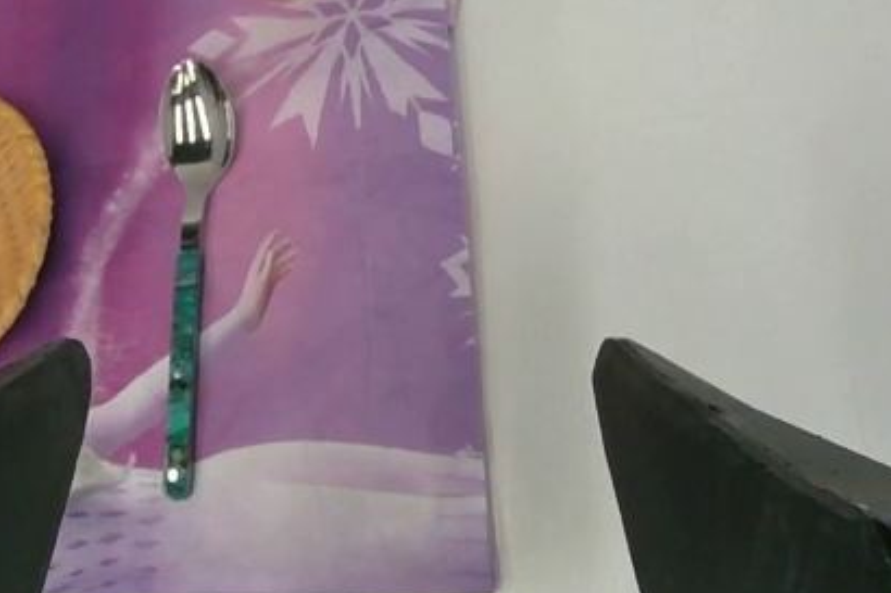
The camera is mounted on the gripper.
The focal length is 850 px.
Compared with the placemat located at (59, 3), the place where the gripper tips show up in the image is lower.
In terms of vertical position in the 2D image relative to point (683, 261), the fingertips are further down.
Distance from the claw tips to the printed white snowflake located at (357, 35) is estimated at 12.0 in.
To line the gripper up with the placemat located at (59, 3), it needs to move 6.8 in to the left.
